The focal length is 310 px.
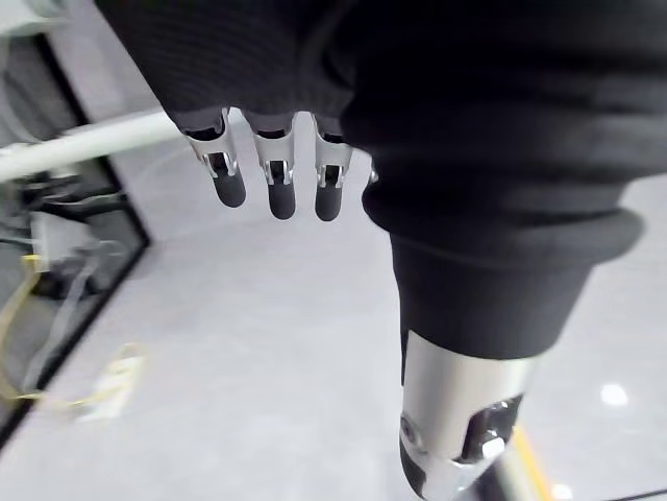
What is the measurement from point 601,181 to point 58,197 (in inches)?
47.52

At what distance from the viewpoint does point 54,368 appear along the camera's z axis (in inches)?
30.93

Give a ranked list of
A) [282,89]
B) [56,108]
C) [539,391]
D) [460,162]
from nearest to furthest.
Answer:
[460,162]
[282,89]
[539,391]
[56,108]

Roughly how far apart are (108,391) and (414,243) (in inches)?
35.10

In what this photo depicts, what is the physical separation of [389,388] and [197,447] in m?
0.375

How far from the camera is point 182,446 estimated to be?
584mm

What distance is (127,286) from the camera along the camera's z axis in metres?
1.069

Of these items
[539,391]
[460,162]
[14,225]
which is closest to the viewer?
[460,162]

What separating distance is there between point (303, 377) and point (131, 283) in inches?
30.39

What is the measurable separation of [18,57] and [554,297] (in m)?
1.381

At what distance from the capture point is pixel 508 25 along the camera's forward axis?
0.143 feet

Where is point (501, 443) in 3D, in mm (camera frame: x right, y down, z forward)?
(58, 66, 114)

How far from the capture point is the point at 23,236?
813 millimetres

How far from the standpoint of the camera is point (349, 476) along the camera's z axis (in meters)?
0.512

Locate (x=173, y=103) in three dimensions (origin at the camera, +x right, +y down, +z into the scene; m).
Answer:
(-0.050, -0.047, 0.093)

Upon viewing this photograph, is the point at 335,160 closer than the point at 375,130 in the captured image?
No

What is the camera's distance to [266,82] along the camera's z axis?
0.256ft

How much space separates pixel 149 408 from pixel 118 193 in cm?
86.5

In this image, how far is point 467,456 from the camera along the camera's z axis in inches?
4.69

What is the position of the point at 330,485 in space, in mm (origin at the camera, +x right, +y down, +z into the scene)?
(-18, 360, 503)

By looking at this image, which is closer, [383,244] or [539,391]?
[539,391]

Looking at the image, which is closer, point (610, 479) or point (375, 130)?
point (375, 130)

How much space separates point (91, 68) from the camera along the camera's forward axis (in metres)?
1.007
